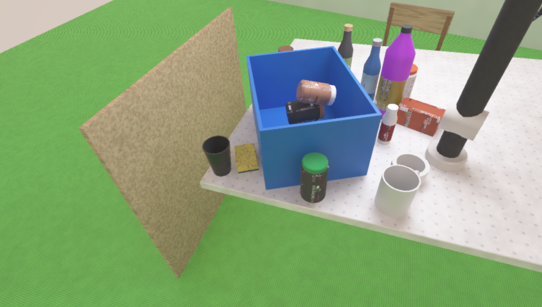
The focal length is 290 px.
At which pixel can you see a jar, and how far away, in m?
(303, 112), 0.896 m

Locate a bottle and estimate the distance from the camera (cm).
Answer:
(372, 69), 103.0 cm

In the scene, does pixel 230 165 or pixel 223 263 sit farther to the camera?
pixel 223 263

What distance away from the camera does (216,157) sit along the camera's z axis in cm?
82.2

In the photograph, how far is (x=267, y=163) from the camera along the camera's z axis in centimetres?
77.1

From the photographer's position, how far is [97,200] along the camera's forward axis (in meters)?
2.031

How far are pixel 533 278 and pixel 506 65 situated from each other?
4.725ft

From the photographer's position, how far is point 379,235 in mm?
1723

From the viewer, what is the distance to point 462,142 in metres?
0.805

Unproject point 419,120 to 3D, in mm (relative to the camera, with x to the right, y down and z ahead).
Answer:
(488, -108, 962)

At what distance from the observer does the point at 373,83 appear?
3.504 feet

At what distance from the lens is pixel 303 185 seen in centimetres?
76.9

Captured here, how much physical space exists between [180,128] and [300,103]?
0.678 metres

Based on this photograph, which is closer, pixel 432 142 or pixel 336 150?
pixel 336 150

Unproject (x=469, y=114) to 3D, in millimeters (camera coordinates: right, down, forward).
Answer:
(505, -100, 745)

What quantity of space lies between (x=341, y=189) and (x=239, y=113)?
126.0 cm

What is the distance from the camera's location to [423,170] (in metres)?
0.824

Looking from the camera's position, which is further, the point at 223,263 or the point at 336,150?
the point at 223,263

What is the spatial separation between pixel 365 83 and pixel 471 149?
0.403 metres

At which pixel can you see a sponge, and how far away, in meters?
(246, 158), 0.902 meters
